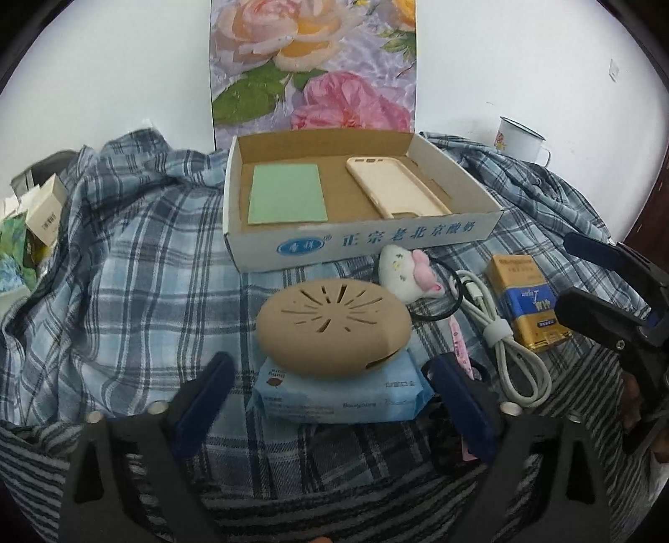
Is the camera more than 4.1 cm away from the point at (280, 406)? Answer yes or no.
yes
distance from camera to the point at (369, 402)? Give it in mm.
98 mm
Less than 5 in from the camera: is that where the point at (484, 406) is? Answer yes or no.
yes
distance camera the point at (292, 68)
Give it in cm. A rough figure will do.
25 cm
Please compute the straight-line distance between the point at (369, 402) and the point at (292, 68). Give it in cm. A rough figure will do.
37 cm
